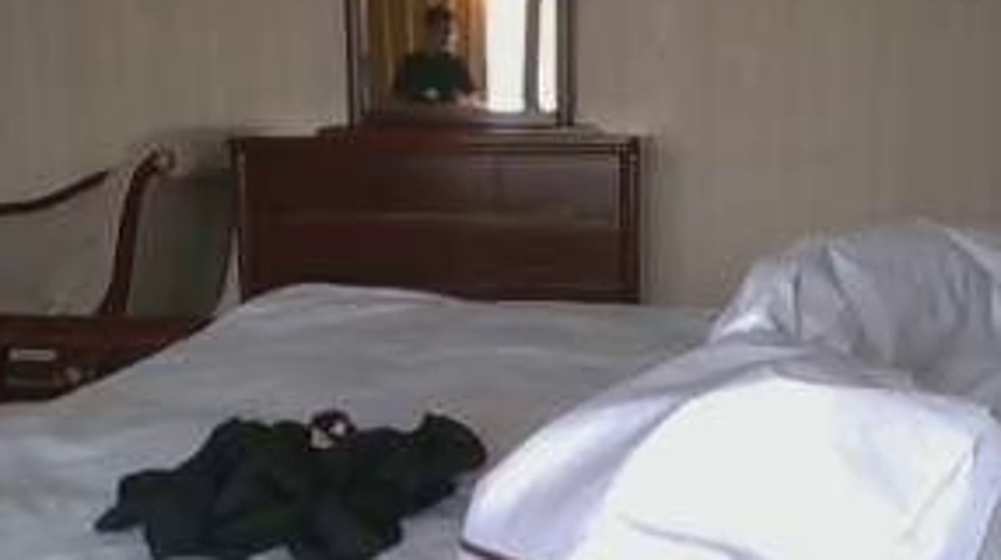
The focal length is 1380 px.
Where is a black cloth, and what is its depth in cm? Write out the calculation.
Pixel: (323, 488)
Edges: (122, 481), (450, 492)
Apparent span = sqrt((450 - 122)^2 + (492 - 481)^2) = 328 px
Physical span ≈ 26.8 cm
Depth = focal length * physical span / apparent span = 1380 * 26.8 / 328 = 112.8 cm
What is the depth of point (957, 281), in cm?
101.5
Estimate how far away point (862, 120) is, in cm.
421.5
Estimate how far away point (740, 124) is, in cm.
424.0
